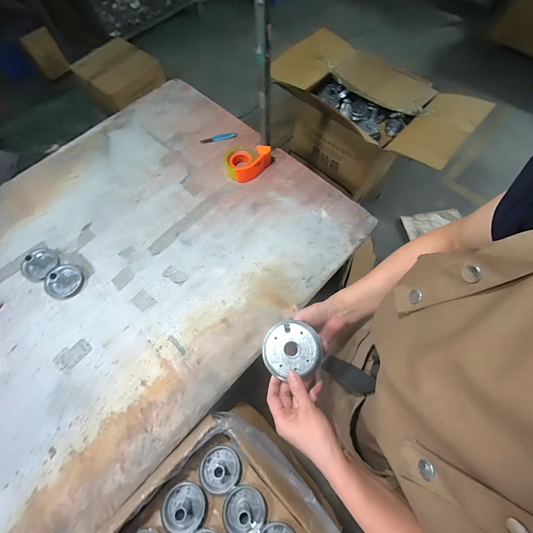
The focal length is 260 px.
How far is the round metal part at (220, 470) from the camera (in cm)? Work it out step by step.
Edge pixels: (220, 445), (220, 495)
Actual size ≈ 11.3 cm
Size in the image = 495 − 445 = 50 px
Distance from the camera = focal length × actual size / size in the image = 260 × 11.3 / 50 = 58.8 cm
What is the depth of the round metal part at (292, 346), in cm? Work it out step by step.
Edge pixels: (261, 350), (323, 350)
Actual size ≈ 9.5 cm
Size in the image = 323 − 261 = 62 px
Distance from the camera = focal length × actual size / size in the image = 260 × 9.5 / 62 = 39.8 cm
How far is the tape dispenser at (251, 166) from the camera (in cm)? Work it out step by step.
Edge pixels: (224, 160), (272, 160)
Actual size ≈ 15.6 cm
Size in the image = 272 − 224 = 48 px
Distance from the camera = focal length × actual size / size in the image = 260 × 15.6 / 48 = 84.5 cm
